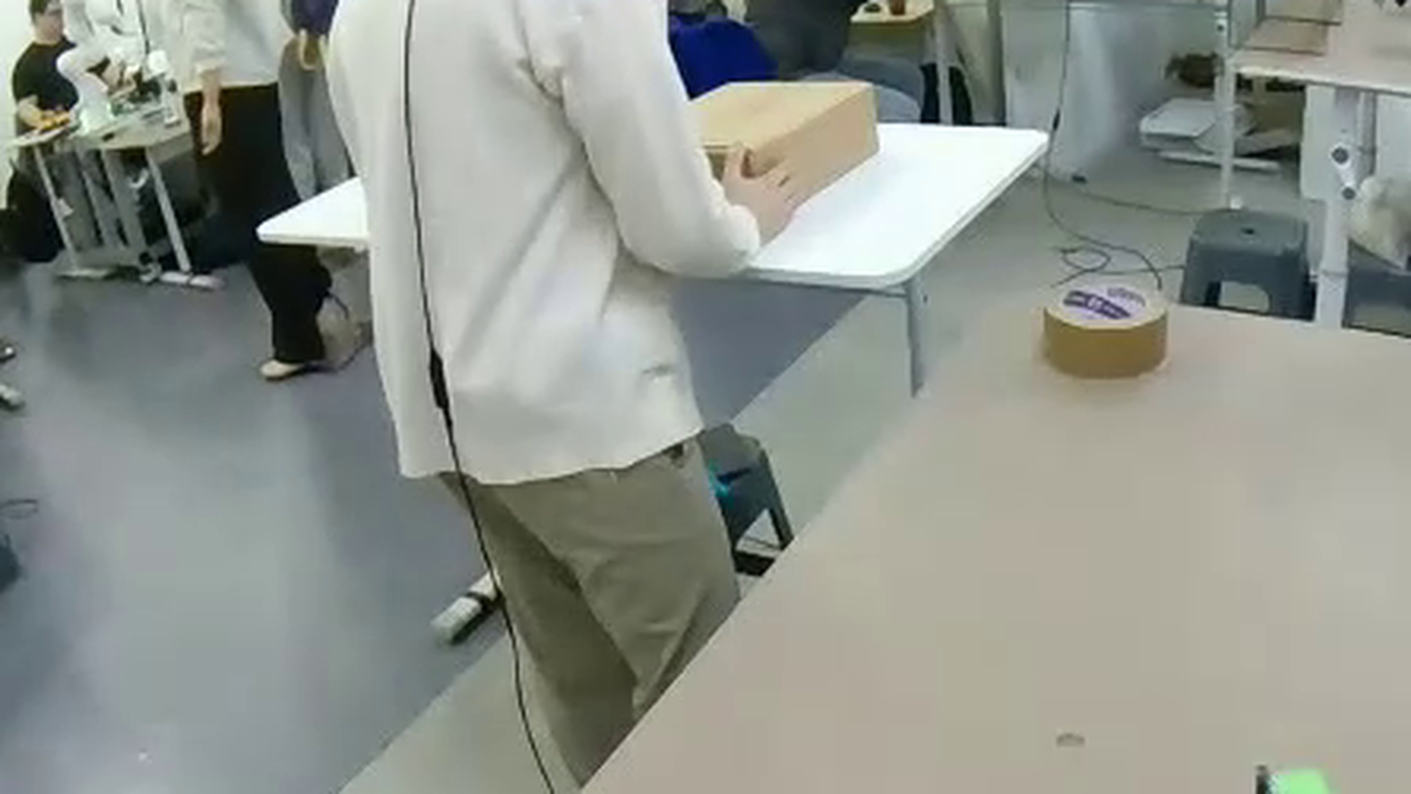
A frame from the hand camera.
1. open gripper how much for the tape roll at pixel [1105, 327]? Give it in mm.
Close to 106 mm.
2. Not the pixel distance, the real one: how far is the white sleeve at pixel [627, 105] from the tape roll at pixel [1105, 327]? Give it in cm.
Close to 45.3 cm.
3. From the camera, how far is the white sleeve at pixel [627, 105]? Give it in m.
Estimated at 0.949 m.
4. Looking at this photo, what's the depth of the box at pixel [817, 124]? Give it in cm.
About 141.7 cm.
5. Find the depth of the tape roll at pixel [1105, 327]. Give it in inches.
That's 37.0 in.
